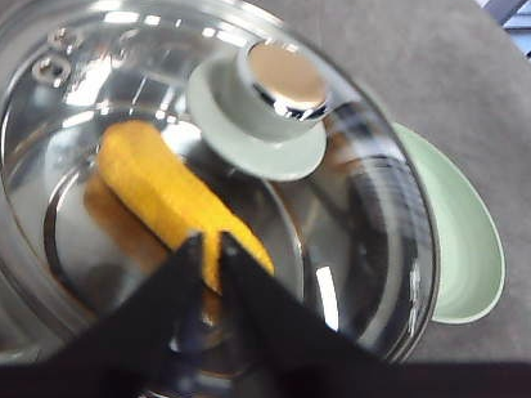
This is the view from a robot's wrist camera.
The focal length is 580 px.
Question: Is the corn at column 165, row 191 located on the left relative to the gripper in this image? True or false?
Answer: true

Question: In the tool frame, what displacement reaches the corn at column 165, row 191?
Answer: left by 27 mm; down by 74 mm; forward by 189 mm

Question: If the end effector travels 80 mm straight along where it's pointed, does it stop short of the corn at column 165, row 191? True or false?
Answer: true

